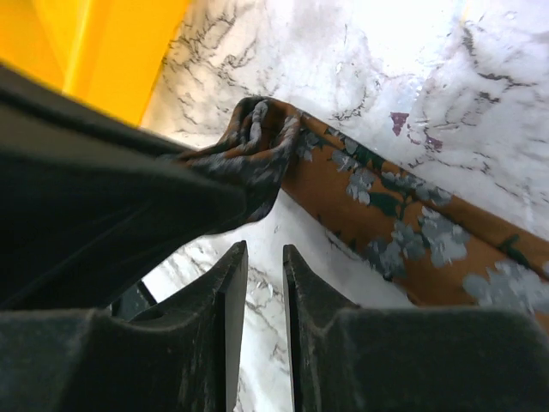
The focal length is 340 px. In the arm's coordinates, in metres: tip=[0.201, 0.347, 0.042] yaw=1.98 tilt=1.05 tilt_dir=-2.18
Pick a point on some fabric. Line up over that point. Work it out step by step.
Fabric: at (452, 253)
Spot straight below the gripper: (264, 252)
Offset right in the picture ≈ 0.072 m
Offset up in the picture ≈ 0.005 m
Picture right, in the arm's axes = (cos(yaw), sin(yaw)) = (cos(1.98), sin(1.98)) = (-0.398, 0.917)
Picture up, in the arm's axes = (-sin(yaw), cos(yaw)) = (-0.917, -0.398)
Move = offset right · picture right + offset up · picture up = 0.072 · (-0.398, 0.917) + 0.005 · (-0.917, -0.398) = (-0.033, 0.064) m
Goal = tip + move = (0.201, 0.347) + (-0.033, 0.064) = (0.168, 0.411) m
Length of the move = √((-0.033)² + 0.064²) = 0.072 m
Already lined up (within 0.02 m)? 0.072 ≥ 0.02, so no
